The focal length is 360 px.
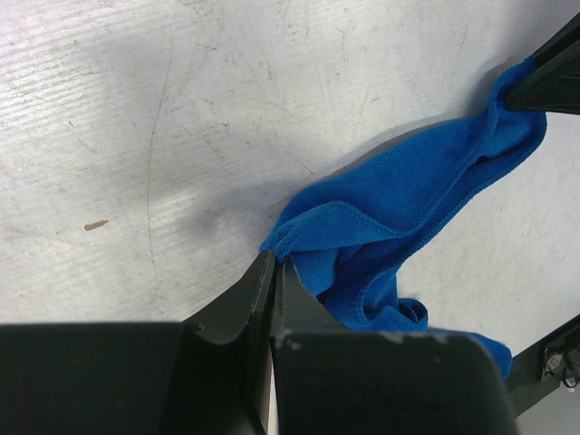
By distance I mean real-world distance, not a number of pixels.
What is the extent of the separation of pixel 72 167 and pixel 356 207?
163 mm

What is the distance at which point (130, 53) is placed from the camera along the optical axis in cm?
17.3

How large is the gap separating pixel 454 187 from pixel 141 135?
206 millimetres

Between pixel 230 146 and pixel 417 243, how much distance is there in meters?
0.136

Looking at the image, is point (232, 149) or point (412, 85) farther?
point (412, 85)

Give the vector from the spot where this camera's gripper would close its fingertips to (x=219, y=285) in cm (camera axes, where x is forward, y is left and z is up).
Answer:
(8.9, 4.1, -2.5)

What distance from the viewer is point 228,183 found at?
0.708 ft

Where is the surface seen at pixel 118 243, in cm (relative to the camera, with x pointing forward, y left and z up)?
(20.3, 9.7, -1.2)

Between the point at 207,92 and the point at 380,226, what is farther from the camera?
the point at 380,226

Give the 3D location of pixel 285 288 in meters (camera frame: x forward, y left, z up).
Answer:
(0.102, 0.001, -0.019)

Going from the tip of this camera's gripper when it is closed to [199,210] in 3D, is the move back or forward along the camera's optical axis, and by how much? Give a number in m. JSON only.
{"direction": "forward", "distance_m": 0.066}

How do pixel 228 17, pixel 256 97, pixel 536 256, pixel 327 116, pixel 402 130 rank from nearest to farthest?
1. pixel 228 17
2. pixel 256 97
3. pixel 327 116
4. pixel 402 130
5. pixel 536 256

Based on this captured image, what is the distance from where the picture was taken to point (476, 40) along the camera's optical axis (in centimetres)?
24.9

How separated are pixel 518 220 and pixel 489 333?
13.7cm

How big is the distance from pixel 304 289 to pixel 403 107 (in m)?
0.190

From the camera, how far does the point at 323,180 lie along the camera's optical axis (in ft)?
0.791

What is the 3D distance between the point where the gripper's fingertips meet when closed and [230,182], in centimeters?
8.4

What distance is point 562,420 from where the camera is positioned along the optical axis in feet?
1.863

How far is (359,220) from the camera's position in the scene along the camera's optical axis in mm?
212

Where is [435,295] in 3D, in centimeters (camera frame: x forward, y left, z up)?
(33.3, -13.8, -7.0)

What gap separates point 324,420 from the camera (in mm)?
28

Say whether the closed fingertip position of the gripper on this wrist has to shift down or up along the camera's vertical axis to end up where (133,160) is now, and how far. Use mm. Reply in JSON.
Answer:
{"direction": "up", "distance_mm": 50}

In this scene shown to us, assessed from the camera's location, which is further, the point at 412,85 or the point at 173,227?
the point at 412,85

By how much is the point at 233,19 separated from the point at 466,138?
7.06 inches

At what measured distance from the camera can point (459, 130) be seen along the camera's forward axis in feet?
0.837

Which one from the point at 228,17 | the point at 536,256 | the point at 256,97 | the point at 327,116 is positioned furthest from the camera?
the point at 536,256

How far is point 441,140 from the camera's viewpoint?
0.251m
